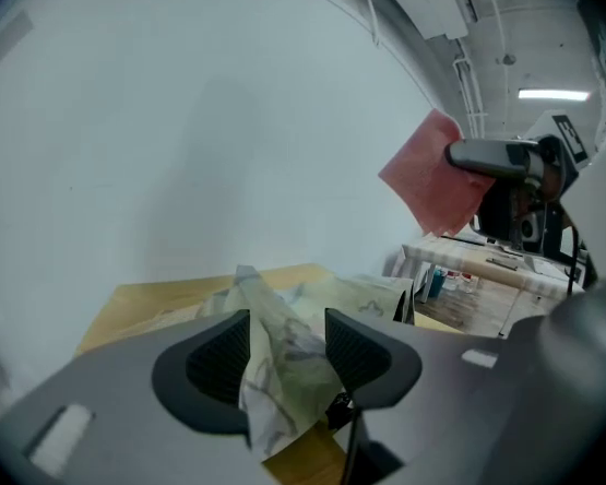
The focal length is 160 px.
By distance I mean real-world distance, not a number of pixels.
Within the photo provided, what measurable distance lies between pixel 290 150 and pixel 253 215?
0.783ft

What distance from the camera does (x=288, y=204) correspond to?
506 mm

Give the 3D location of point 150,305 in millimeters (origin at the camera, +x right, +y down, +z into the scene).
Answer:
(-314, 139, 253)

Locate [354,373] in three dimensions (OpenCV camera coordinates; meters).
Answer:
(0.026, 0.065, 0.070)

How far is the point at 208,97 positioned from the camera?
0.964 feet

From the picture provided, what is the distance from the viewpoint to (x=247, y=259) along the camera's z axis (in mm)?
470

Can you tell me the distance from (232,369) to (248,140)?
0.48 m

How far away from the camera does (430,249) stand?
2.552ft

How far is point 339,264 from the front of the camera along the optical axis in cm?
70.6

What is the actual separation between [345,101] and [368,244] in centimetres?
67.2

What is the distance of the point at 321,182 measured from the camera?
56.0 cm

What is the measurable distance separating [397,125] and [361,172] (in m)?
0.54

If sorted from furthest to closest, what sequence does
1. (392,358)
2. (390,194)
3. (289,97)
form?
(390,194) > (289,97) > (392,358)

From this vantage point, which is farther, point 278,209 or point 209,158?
point 278,209

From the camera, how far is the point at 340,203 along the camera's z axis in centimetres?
63.2

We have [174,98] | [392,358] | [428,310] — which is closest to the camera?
[392,358]

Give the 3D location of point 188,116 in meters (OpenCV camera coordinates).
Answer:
(-0.282, -0.311, 0.284)

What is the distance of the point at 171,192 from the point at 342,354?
1.463ft

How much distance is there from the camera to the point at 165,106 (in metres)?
0.24

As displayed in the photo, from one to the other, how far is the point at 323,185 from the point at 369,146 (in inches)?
14.00

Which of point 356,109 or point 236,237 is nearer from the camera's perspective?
point 236,237

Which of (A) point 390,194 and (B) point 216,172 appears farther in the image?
(A) point 390,194

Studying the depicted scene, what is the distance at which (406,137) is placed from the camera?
88.2 centimetres
